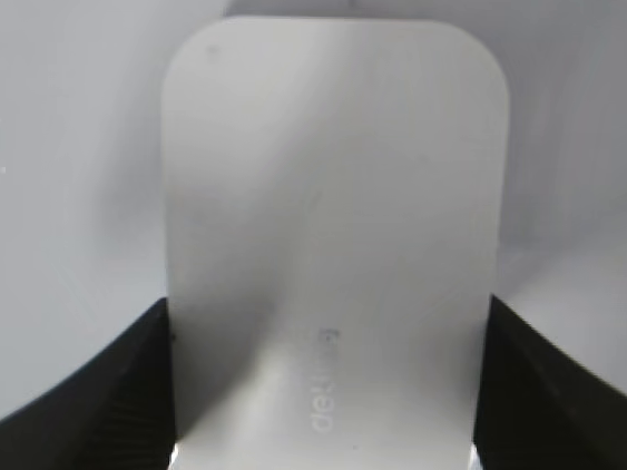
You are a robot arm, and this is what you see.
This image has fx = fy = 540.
Is the distance from the camera to point column 37, row 91 smaller than the distance from the camera to point column 241, row 88?
Answer:
No.
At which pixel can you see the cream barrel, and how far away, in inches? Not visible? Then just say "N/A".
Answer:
N/A
flat white rounded plastic eraser visible?
Answer:
Yes.
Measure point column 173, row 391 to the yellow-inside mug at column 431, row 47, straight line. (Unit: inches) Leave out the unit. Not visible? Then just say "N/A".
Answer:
N/A
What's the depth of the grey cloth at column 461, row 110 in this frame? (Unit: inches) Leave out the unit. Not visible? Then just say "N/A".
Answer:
N/A
